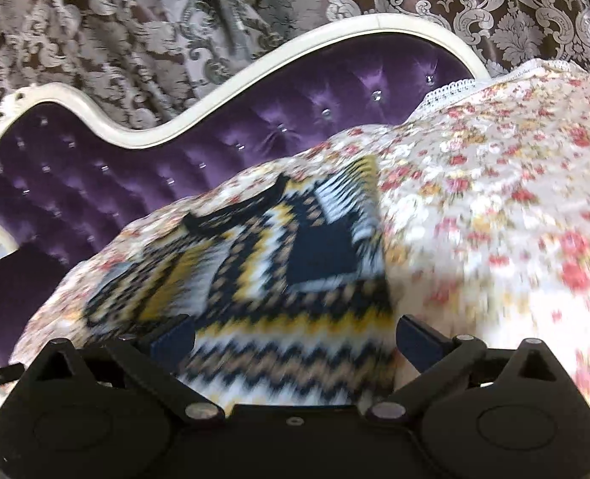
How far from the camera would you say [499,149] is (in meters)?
0.29

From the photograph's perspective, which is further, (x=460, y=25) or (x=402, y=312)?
(x=460, y=25)

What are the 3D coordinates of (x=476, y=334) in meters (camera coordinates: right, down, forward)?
(0.110, 0.057, 0.164)

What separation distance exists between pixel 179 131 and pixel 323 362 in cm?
58.5

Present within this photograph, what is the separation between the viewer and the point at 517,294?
166 millimetres

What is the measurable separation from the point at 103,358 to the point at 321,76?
52.9cm

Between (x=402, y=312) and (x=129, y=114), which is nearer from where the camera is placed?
(x=402, y=312)

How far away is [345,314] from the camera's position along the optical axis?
0.21 m

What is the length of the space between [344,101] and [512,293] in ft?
1.41

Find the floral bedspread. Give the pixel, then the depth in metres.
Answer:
(505,222), 0.212 metres

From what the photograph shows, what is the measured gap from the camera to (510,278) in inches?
6.95

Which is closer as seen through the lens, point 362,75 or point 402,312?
point 402,312

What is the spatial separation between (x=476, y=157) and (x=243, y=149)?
41.6 cm

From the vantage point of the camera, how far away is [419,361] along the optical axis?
0.10 metres

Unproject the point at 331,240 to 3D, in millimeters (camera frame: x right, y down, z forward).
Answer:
(31, 1, 273)

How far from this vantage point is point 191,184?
645 mm

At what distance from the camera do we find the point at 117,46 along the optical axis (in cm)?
55.0

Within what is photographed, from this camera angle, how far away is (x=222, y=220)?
17.25 inches
